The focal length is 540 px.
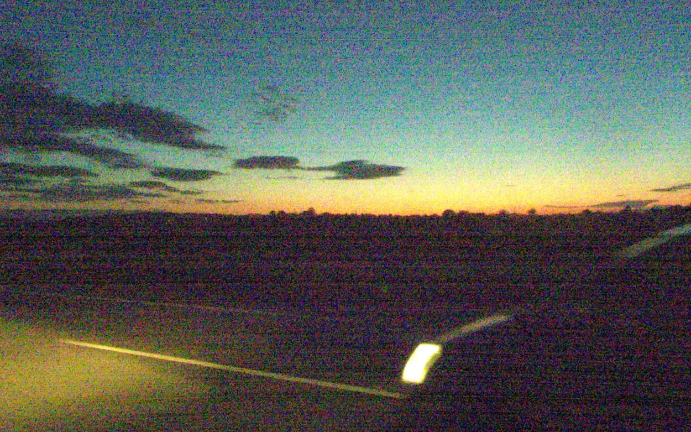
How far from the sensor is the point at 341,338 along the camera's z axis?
26.9ft

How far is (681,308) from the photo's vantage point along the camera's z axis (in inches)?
109

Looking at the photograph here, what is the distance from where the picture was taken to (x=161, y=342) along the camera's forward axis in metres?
8.06

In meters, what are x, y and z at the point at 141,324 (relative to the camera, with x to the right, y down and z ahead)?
(-3.67, 1.88, 9.84)

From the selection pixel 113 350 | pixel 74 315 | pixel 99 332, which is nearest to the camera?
pixel 113 350

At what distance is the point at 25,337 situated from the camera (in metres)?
8.61

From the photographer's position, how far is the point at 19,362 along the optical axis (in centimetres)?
686

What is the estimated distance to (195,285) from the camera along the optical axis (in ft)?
58.2

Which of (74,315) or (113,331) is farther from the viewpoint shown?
(74,315)

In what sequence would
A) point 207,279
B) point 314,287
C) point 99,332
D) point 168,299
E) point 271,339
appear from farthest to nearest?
point 207,279 → point 314,287 → point 168,299 → point 99,332 → point 271,339

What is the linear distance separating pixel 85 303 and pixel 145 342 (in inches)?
231

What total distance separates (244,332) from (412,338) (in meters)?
2.73

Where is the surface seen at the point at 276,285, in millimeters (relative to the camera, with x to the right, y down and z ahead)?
(-2127, 2039, 16690)

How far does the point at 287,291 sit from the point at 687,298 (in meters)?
13.4

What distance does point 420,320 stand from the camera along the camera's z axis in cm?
984

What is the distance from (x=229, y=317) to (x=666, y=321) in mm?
8789

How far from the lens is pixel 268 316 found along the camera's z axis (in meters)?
10.7

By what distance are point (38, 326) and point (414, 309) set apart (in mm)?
7094

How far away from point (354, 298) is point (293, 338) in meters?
5.52

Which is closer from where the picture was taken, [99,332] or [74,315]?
[99,332]

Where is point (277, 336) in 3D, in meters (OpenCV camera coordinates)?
(-1.06, 1.80, 8.45)

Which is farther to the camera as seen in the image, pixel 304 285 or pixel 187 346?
pixel 304 285

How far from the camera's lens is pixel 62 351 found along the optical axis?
24.2 feet
